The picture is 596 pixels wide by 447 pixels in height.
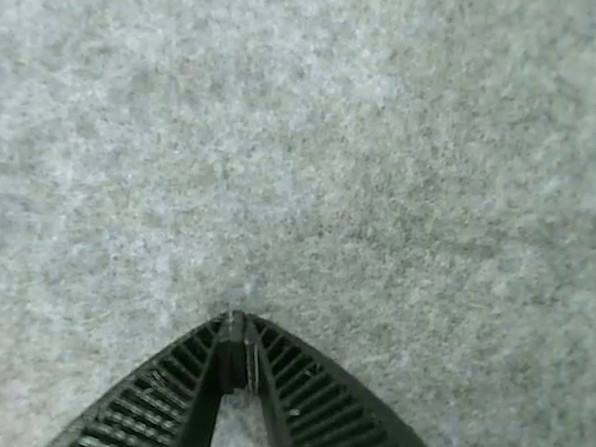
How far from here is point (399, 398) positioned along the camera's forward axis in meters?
0.123

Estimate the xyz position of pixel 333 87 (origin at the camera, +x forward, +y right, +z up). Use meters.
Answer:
(0.122, 0.008, 0.031)

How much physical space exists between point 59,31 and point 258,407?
0.098 m

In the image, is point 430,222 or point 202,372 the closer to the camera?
point 202,372

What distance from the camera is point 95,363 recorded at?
0.384 feet

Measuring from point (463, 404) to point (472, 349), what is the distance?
13 millimetres

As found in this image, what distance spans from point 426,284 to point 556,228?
1.31 inches

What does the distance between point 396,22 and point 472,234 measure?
0.052 meters

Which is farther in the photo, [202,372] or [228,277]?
[228,277]

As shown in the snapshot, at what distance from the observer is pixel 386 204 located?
0.123m

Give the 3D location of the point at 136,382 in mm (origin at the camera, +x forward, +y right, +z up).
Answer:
(95, -30, -30)

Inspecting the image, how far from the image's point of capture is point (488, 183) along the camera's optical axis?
4.91 inches

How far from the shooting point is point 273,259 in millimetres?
121

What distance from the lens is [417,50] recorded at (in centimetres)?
12.4

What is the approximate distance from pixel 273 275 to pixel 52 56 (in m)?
0.071

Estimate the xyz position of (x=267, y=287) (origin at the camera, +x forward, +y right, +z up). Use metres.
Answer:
(0.120, -0.007, -0.015)

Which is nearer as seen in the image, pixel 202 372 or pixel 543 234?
pixel 202 372

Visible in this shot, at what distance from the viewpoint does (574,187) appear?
0.127 m

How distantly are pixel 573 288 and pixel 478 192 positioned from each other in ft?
0.106

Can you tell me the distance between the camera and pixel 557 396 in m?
0.127

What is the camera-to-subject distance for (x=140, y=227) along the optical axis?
11.8cm
